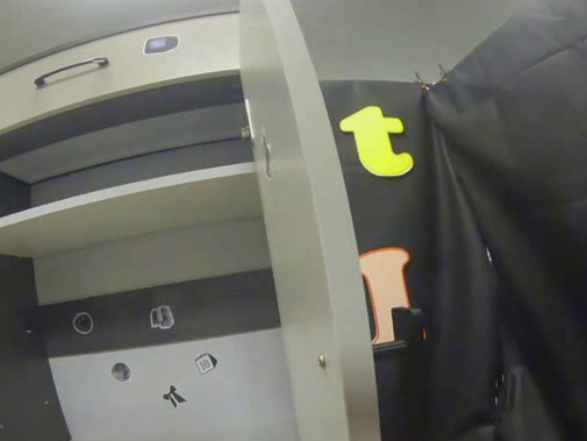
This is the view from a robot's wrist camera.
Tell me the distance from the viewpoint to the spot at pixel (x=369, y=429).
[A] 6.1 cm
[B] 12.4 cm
[B]
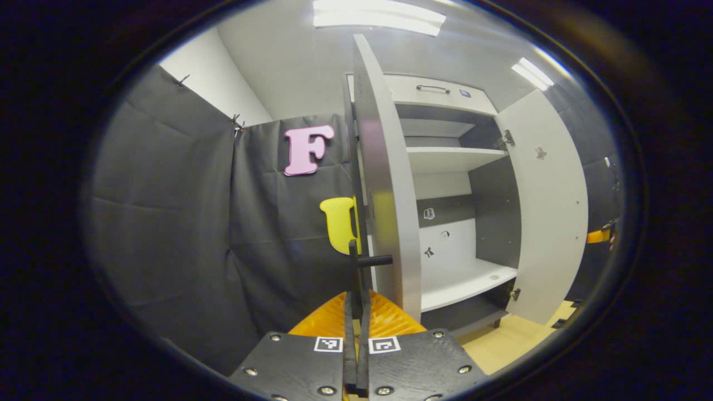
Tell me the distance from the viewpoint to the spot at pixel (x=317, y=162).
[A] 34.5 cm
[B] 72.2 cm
[B]
